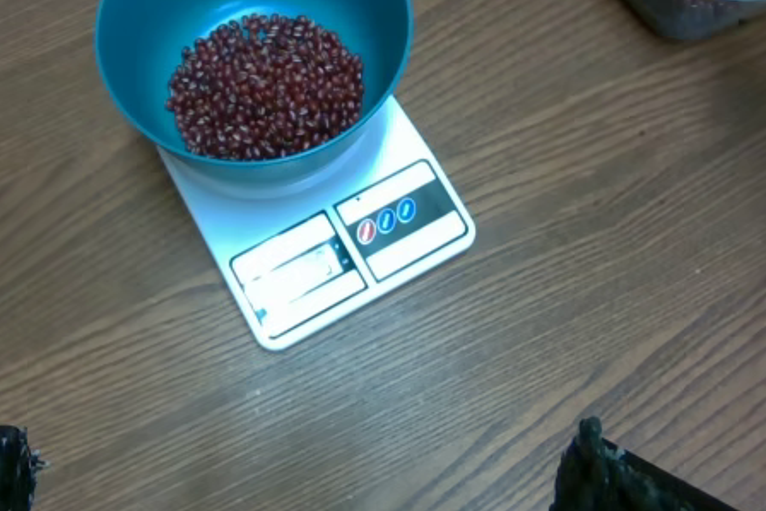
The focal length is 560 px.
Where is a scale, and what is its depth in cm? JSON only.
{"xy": [322, 238], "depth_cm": 34.4}
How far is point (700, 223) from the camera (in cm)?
36.0
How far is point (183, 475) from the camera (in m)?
0.328
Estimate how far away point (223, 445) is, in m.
0.332
